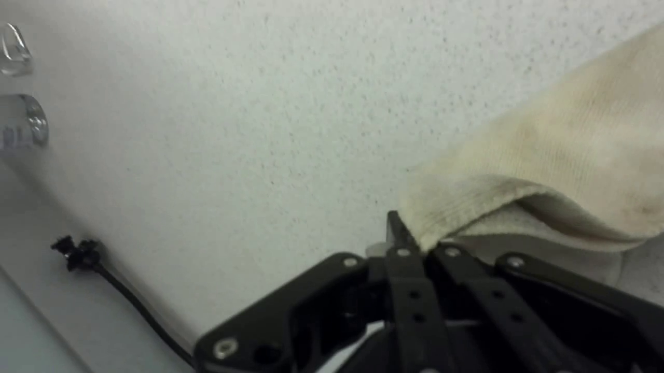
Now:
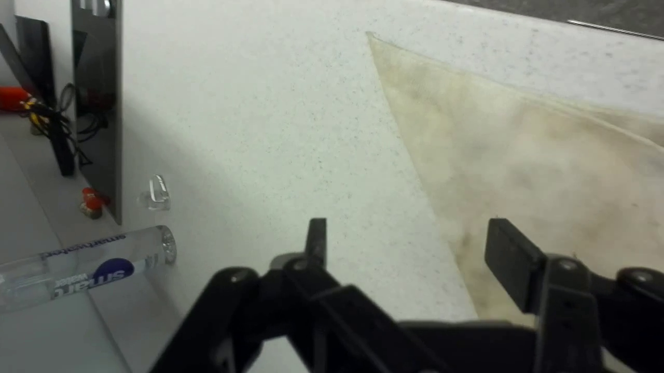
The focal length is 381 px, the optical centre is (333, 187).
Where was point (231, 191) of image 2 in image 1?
[116, 35]
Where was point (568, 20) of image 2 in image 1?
out of view
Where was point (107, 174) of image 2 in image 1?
out of view
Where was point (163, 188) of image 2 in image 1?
[20, 43]
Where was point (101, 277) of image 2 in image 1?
out of view
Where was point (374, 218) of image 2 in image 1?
[296, 42]
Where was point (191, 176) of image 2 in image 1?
[60, 21]
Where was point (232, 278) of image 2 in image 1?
on the gripper
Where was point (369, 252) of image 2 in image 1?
[289, 86]
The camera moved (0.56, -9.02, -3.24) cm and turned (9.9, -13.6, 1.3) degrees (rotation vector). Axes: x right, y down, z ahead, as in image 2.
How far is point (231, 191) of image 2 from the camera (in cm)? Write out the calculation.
Match in image 1: (116, 35)
Lens distortion: small
With the camera's turn undone = (116, 35) rotated by (-9.9, 13.6, -1.3) degrees = (228, 121)
Shift in y = 121 − 191 = -70 px
Pixels from centre = 121 − 187 = -66 px
Depth = (focal length × move down − pixels from centre × move ahead) / shift = (381 × (-9.02) − (-66) × (-3.24)) / (-70) = (-3436.62 − 213.84) / (-70) = -3650.46 / (-70) = 52.1 cm
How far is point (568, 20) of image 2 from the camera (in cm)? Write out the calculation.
Match in image 1: out of view, so can't triangulate
Estimated depth ≈ 22.6 cm
